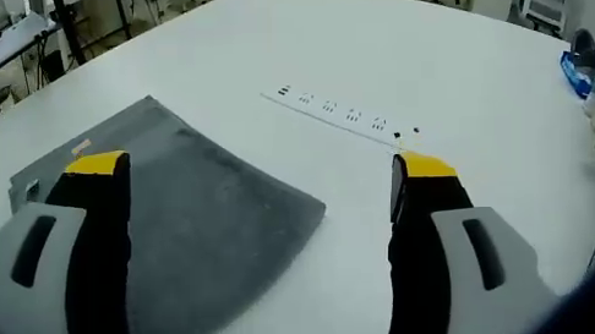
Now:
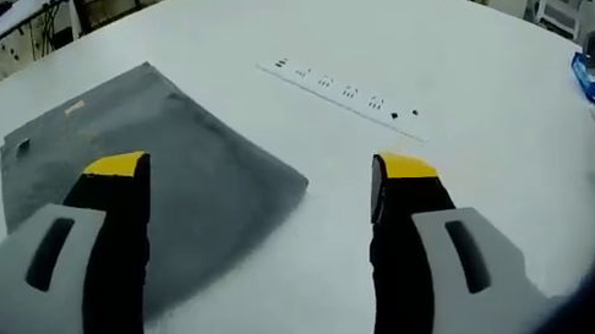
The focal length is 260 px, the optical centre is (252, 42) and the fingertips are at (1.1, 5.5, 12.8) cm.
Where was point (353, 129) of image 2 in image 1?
[360, 151]
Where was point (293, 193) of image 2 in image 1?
[312, 219]
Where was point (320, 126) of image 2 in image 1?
[329, 152]
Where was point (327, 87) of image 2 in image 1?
[331, 112]
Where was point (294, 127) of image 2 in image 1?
[305, 156]
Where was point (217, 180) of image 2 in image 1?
[237, 214]
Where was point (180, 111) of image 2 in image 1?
[191, 148]
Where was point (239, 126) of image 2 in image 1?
[252, 159]
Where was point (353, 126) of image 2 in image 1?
[359, 149]
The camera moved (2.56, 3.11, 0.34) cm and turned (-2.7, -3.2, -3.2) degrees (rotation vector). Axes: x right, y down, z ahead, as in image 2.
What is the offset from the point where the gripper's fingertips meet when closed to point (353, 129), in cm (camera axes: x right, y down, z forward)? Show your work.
Match in image 1: (360, 151)
Lens distortion: too large to triangulate
Estimated depth ≈ 29.6 cm
Right of the camera ≈ 12.6 cm
Down from the camera ≈ 10.9 cm
From the fingertips = (right, down, depth) − fingertips = (12.6, 10.9, 29.6) − (1.1, 5.5, 12.8) = (11.5, 5.4, 16.8) cm
Would the fingertips close on that exact spot? no
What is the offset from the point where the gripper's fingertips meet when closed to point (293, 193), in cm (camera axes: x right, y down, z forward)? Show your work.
Match in image 1: (312, 219)
Lens distortion: too large to triangulate
Estimated depth ≈ 23.1 cm
Right of the camera ≈ 4.2 cm
Down from the camera ≈ 15.6 cm
From the fingertips = (right, down, depth) − fingertips = (4.2, 15.6, 23.1) − (1.1, 5.5, 12.8) = (3.1, 10.1, 10.3) cm
Would the fingertips close on that exact spot? no
